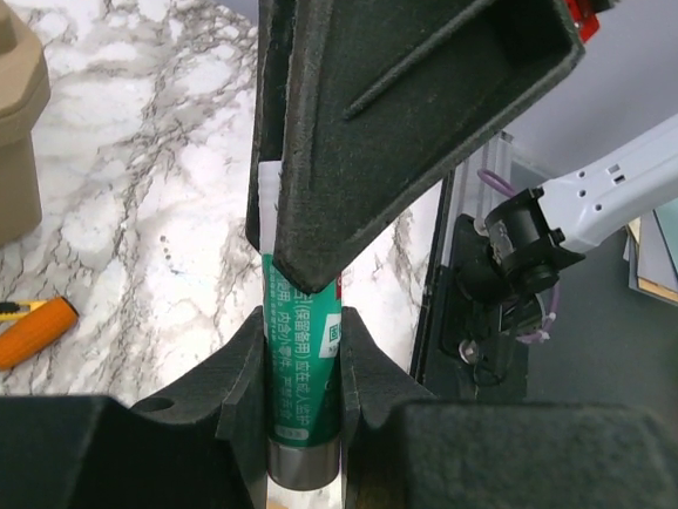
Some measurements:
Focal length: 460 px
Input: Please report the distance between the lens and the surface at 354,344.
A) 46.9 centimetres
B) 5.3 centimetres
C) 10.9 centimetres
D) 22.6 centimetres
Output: C
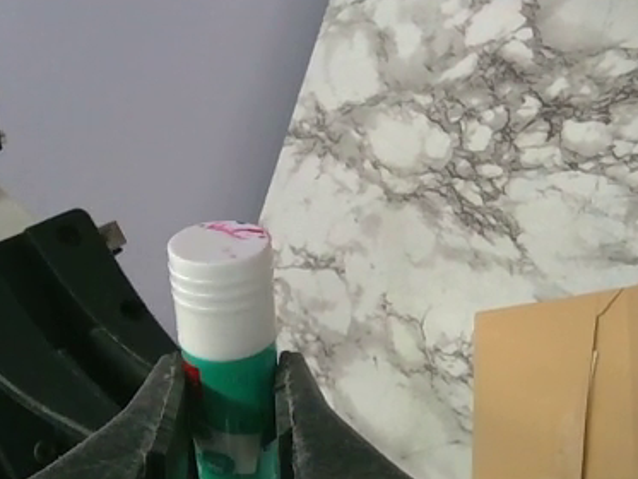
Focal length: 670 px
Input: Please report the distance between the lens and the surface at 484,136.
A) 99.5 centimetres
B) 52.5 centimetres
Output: B
